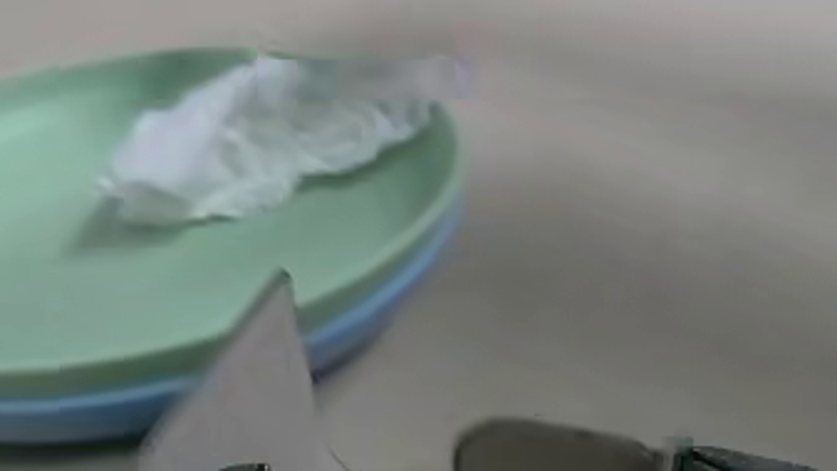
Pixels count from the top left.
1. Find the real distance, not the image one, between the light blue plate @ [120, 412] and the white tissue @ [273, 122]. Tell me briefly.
Looks like 13.5cm.
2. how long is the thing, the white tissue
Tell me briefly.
Roughly 10.5cm.
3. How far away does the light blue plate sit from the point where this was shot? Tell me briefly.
Close to 21.0cm.
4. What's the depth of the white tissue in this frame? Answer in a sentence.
I'd say 30.9cm.
